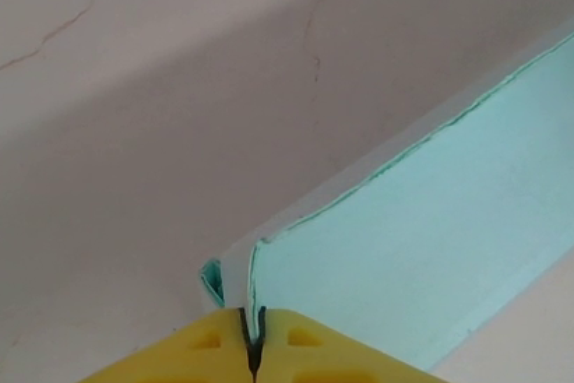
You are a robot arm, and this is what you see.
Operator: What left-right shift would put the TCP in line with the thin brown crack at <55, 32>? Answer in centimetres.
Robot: 8.9 centimetres left.
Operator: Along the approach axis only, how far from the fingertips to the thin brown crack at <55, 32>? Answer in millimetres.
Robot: 170 millimetres.
